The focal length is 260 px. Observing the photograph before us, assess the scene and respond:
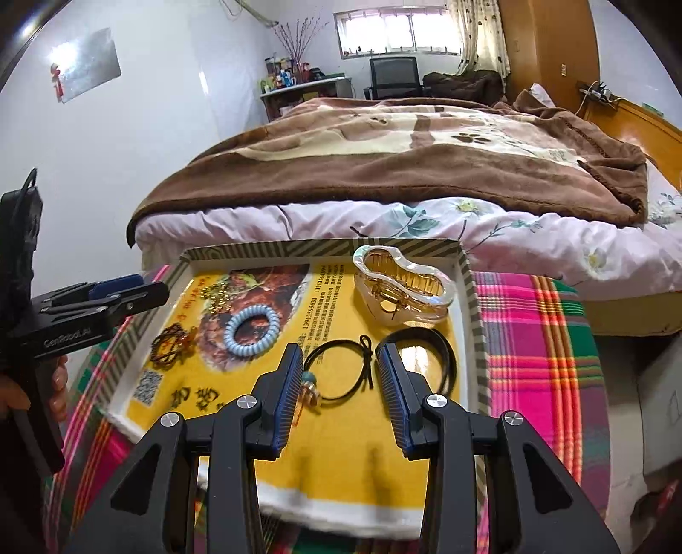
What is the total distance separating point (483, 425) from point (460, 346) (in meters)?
0.126

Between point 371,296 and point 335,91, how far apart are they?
2.286 metres

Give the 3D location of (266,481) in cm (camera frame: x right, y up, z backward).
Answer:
(-5.0, -13.3, -13.8)

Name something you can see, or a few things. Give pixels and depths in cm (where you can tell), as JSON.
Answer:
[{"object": "flat box", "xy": [465, 273], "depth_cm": 20.4}, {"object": "blue coil band", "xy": [252, 330]}, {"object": "striped cloth", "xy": [533, 341], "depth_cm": 17.4}, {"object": "clear hair clip", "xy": [401, 290]}]

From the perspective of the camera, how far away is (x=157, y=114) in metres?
1.007

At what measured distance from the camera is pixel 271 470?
143 millimetres

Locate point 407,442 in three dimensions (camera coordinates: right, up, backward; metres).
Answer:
(0.021, -0.048, -0.068)

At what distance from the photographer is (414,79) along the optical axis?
1.711 m

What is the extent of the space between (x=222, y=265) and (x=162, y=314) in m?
0.099

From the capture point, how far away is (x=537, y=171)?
1.637 feet

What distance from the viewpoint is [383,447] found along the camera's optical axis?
0.146m

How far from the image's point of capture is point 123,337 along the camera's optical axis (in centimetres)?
20.7

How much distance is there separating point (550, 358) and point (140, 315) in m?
0.405

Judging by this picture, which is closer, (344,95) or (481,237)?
(481,237)

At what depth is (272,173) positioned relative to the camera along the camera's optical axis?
622 mm

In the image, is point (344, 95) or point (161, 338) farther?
point (344, 95)

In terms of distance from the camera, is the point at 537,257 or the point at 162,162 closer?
the point at 537,257

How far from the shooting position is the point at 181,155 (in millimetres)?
1283
